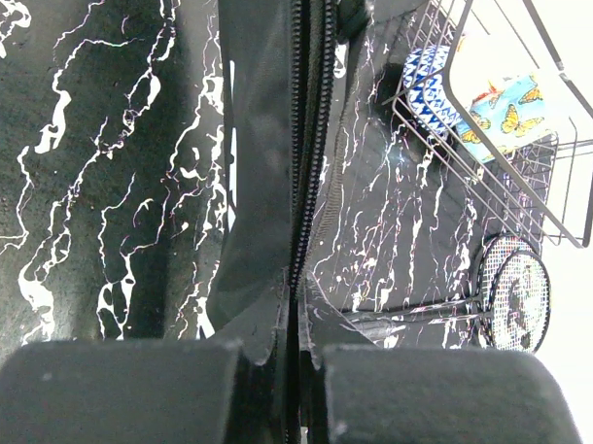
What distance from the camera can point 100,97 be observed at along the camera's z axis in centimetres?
30.7

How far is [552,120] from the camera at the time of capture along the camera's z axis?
0.465 meters

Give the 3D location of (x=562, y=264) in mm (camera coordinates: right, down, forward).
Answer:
(541, 87, 759)

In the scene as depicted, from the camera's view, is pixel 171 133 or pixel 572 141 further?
pixel 572 141

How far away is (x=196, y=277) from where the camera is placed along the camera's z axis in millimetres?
343

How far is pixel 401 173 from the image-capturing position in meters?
0.513

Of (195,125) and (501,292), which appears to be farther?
(501,292)

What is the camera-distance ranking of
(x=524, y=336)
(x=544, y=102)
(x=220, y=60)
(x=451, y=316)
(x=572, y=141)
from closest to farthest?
(x=220, y=60)
(x=544, y=102)
(x=451, y=316)
(x=524, y=336)
(x=572, y=141)

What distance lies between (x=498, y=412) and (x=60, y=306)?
1.054 ft

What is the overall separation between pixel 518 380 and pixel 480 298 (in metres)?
0.639

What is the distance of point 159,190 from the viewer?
12.95 inches

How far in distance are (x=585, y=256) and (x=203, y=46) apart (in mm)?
791

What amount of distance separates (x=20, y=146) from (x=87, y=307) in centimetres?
12.8

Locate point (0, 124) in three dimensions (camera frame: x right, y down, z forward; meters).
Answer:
(-0.210, -0.069, 0.268)

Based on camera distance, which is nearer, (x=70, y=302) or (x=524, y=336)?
(x=70, y=302)

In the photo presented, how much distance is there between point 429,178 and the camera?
1.791 feet

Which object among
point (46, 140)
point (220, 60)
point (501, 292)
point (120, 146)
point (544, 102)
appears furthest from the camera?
point (501, 292)

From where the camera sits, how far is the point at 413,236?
51.8cm

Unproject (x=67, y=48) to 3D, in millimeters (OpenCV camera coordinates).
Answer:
(-178, -136, 296)

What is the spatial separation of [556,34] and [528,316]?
1.545 ft

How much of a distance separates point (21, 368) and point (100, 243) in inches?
11.75

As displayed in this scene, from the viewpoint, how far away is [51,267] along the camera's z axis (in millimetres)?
280

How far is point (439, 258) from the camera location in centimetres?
55.0
